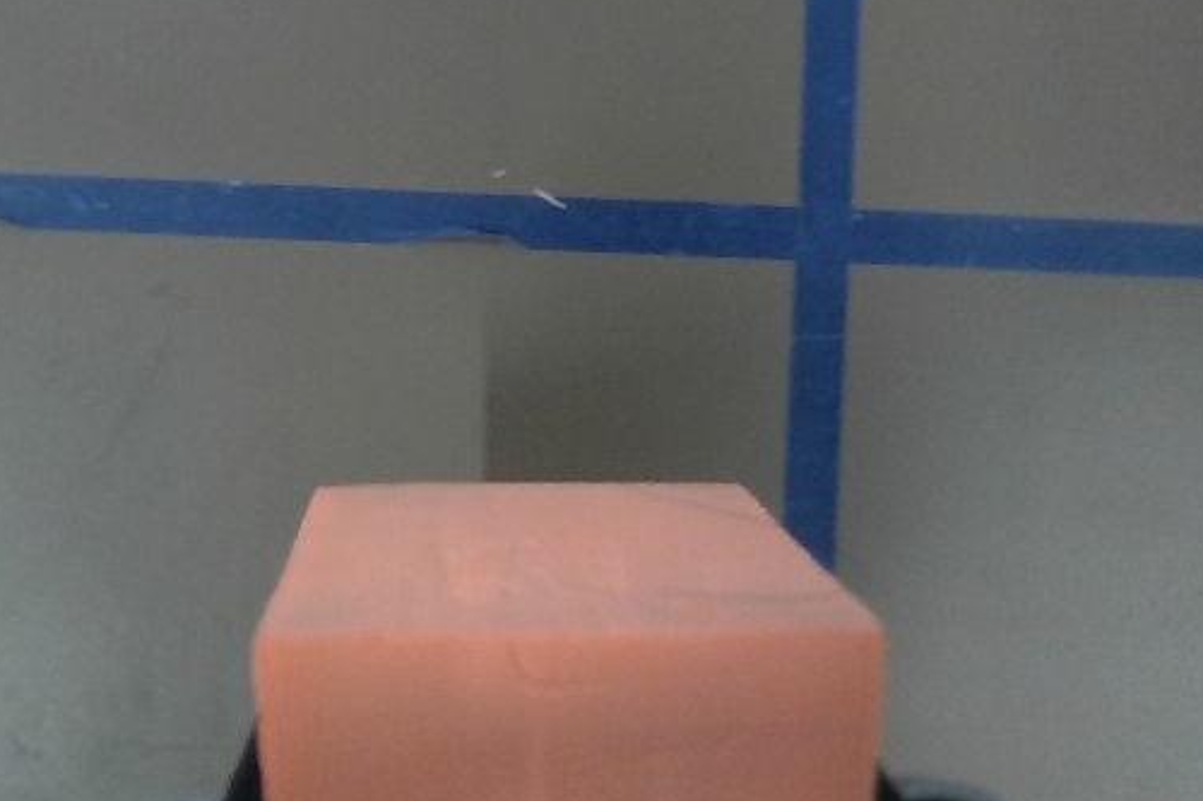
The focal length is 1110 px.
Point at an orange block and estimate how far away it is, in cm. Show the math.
Position in the image: (530, 686)
Edges: (256, 686), (881, 686)
Span in pixels = 881 - 256 = 625 px
Real span: about 5.7 cm
Depth = focal length * real span / span in pixels = 1110 * 5.7 / 625 = 10.1 cm
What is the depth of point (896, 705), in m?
0.21
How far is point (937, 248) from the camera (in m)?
0.20
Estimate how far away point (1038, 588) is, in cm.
20.8
